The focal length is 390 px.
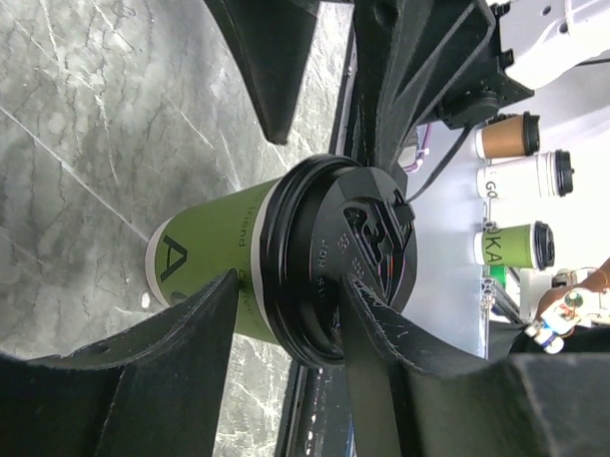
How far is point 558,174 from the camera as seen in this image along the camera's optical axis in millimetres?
692

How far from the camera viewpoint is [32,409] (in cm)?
4.2

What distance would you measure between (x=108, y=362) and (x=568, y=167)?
0.81 m

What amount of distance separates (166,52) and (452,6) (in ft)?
0.54

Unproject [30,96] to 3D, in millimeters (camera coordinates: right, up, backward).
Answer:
(-124, 60, -175)

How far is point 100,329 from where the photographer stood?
0.19 m

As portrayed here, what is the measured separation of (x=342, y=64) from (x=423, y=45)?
26.5 centimetres

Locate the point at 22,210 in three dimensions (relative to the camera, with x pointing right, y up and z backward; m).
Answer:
(-0.124, 0.008, -0.169)

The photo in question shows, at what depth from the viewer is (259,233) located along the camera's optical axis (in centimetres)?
14.3

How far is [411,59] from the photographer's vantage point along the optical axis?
153 mm

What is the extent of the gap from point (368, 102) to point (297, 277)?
0.07 m

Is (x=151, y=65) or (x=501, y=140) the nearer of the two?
(x=151, y=65)

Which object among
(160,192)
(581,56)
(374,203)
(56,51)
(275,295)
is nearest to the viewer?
(275,295)

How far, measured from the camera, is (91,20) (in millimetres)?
199

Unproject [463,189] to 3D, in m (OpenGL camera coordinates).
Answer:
(0.287, 0.071, -0.708)

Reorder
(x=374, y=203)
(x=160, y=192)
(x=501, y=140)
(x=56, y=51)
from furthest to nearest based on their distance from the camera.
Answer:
(x=501, y=140)
(x=160, y=192)
(x=56, y=51)
(x=374, y=203)

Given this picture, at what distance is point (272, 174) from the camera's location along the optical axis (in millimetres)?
301

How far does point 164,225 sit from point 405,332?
163mm

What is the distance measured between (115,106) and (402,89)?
0.15 meters

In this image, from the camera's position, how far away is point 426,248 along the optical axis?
1.762ft

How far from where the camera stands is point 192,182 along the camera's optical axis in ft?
0.79

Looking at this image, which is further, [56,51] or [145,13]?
[145,13]
